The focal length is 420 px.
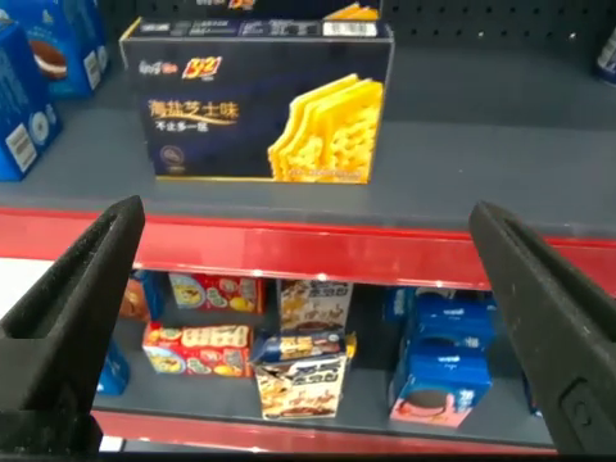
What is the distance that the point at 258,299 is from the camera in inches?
25.77

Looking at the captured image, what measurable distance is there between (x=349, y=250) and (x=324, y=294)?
323 millimetres

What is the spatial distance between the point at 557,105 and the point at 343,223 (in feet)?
0.838

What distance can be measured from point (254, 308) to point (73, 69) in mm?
427

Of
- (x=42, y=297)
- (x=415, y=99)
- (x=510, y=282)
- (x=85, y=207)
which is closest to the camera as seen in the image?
(x=42, y=297)

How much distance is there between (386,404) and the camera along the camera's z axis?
1.970 ft

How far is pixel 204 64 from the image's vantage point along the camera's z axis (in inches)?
9.81

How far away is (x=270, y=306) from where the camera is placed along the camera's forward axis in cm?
68.1

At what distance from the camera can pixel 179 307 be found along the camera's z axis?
0.672 meters

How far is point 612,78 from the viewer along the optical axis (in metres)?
0.428

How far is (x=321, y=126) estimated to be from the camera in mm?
277

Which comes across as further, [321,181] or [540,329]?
[321,181]

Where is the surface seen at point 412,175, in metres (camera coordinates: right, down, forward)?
(0.077, -0.041, 0.319)

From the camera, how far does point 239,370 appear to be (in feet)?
1.936

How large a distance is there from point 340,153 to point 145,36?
142mm

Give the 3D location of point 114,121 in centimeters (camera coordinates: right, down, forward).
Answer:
(-17.1, -9.7, 35.7)

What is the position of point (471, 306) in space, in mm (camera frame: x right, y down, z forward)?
(214, 99, 570)

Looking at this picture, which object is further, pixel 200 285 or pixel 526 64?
pixel 200 285

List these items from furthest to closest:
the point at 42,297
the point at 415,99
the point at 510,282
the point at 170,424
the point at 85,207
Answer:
the point at 170,424 > the point at 415,99 > the point at 85,207 > the point at 510,282 > the point at 42,297

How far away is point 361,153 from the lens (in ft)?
0.952

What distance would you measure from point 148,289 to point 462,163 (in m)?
0.483

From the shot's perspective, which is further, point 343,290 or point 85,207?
point 343,290

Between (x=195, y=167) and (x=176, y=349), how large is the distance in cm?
34.2
